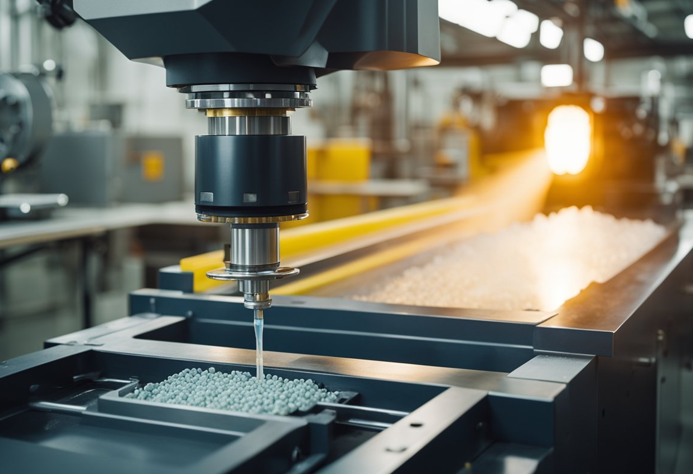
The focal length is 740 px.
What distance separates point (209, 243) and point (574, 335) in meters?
3.12

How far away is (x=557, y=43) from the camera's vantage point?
338cm

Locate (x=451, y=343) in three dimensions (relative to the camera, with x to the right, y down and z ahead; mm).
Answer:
(156, 159, 1102)

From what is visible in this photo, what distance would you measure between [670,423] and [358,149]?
4.49 m

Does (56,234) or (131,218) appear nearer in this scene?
(56,234)

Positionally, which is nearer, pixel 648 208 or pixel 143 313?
pixel 143 313

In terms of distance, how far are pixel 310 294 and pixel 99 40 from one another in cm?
620

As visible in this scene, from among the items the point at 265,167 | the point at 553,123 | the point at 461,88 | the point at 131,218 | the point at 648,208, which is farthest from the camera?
the point at 461,88

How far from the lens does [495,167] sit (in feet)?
13.0

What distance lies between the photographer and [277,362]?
951mm

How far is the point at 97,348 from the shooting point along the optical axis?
1.02 metres

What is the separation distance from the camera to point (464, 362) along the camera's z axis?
1105mm

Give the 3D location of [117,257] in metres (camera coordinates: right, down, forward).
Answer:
(-1.31, 0.12, 4.23)

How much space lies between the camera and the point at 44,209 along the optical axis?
129 inches

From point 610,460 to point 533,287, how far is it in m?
0.49

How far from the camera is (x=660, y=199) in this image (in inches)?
109

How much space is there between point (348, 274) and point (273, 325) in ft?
1.63

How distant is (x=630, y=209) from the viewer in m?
2.78

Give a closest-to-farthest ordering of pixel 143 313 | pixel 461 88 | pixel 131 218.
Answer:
pixel 143 313
pixel 131 218
pixel 461 88

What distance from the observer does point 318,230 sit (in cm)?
193

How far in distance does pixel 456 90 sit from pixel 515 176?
4629mm

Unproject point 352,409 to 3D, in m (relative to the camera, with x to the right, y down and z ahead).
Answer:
(0.01, 0.20, 0.86)

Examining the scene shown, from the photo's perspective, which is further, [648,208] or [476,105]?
[476,105]
